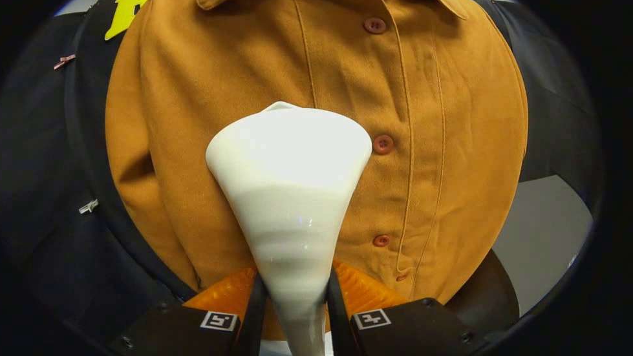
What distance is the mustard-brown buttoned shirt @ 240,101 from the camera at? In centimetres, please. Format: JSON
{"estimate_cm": 12.0}
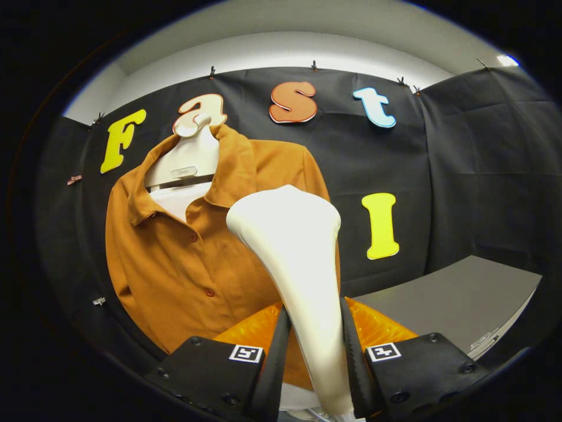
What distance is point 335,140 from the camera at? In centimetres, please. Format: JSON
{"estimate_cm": 71.8}
